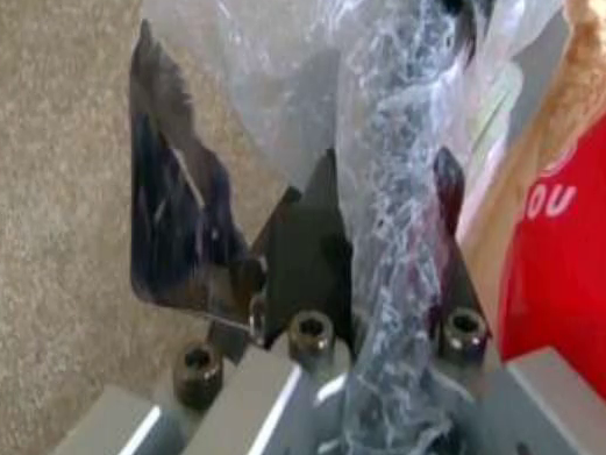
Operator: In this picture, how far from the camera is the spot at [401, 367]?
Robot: 10.2 cm
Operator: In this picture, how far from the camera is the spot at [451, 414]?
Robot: 10.0 cm
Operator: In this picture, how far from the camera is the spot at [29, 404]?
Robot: 33.7 cm
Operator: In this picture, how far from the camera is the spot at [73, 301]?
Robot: 36.1 cm
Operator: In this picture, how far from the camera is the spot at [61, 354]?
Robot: 35.0 cm
